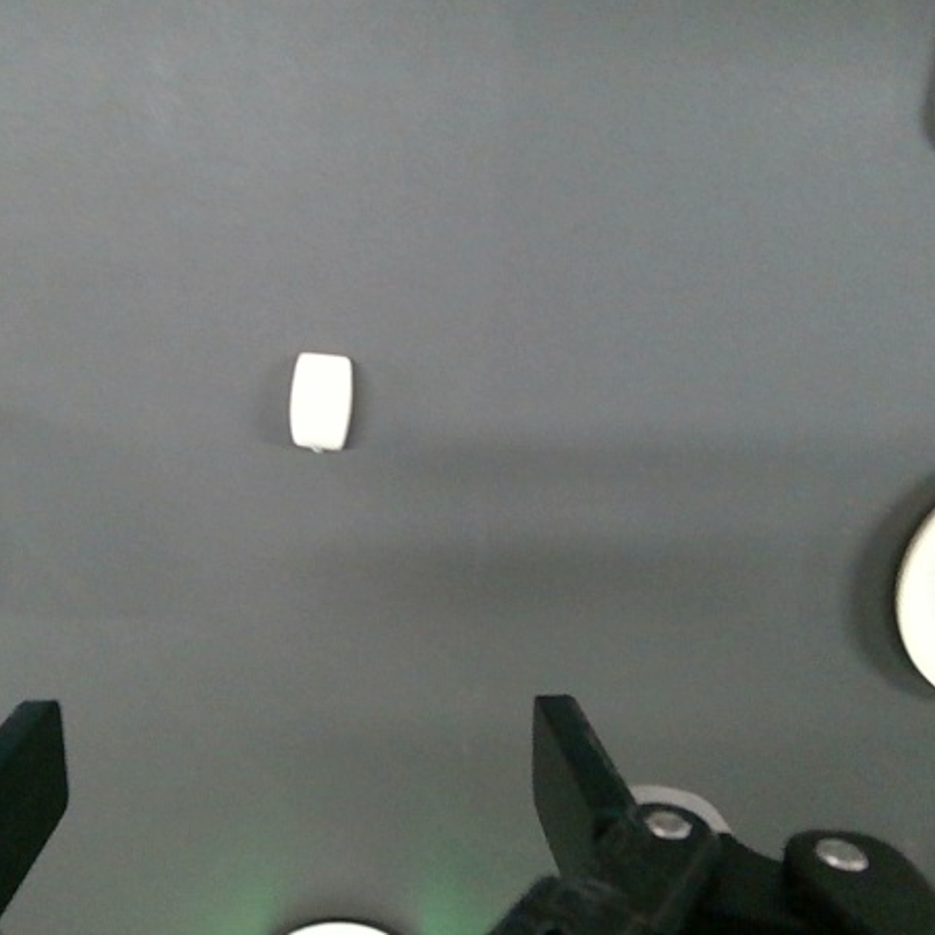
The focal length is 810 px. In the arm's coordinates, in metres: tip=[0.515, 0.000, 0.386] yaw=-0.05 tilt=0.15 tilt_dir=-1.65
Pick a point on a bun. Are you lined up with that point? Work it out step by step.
Bun: pixel (322, 403)
Where the gripper would land: (339, 410)
Error right in the image ≈ -0.010 m
Error up in the image ≈ 0.005 m
Image right, in the arm's axes = (cos(yaw), sin(yaw)) = (cos(-0.05), sin(-0.05)) = (0.999, -0.050)
Image up, in the arm's axes = (-sin(yaw), cos(yaw)) = (0.050, 0.999)
Move = error right × image right + error up × image up = -0.010 × (0.999, -0.050) + 0.005 × (0.050, 0.999) = (-0.010, 0.005) m
Target = tip + move = (0.515, 0.000) + (-0.010, 0.005) = (0.505, 0.005) m
Length of the move = √((-0.010)² + 0.005²) = 0.011 m
Lined up (within 0.02 m)? 0.011 < 0.02, so yes
